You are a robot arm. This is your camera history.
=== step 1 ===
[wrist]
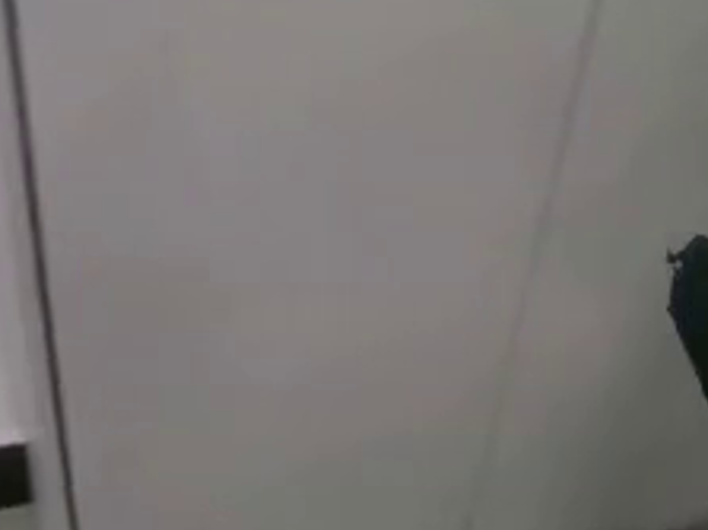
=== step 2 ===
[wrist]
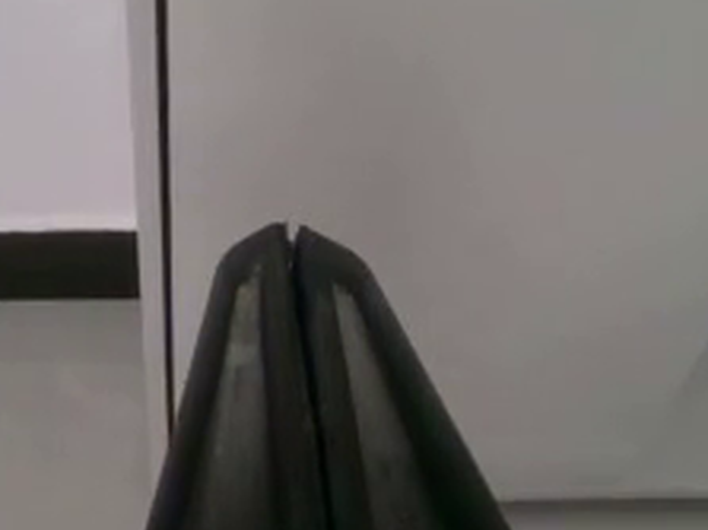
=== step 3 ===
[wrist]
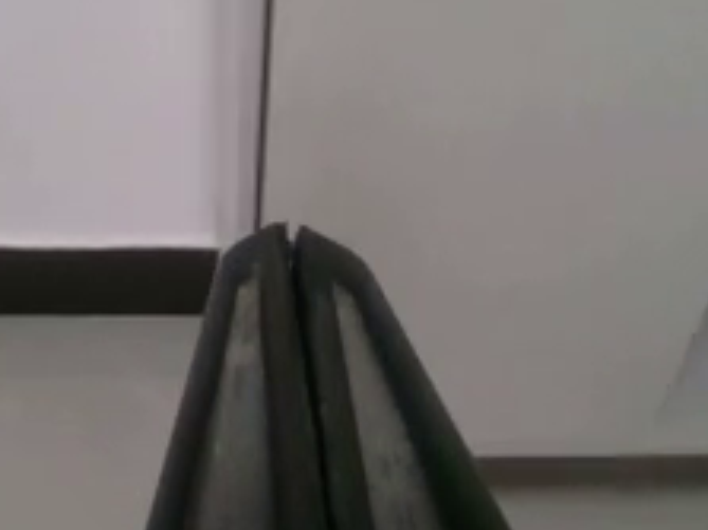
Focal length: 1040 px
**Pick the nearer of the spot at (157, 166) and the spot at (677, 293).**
the spot at (677, 293)

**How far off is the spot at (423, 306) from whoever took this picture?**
roughly 0.605 meters

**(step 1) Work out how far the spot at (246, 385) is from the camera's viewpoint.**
roughly 0.571 meters

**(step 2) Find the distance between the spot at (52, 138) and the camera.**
roughly 0.732 meters

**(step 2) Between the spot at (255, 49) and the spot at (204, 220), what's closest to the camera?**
the spot at (255, 49)

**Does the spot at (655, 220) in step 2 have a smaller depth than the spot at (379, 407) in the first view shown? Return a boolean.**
true

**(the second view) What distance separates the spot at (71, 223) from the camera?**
roughly 0.791 meters

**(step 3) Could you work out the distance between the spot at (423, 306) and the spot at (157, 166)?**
roughly 0.340 meters

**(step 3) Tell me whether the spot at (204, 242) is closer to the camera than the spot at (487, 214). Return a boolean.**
false

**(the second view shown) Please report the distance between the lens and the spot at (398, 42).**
roughly 0.373 meters

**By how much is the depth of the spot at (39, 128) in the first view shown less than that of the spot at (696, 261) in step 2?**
0.063 meters

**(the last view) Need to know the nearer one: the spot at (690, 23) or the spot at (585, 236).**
the spot at (690, 23)

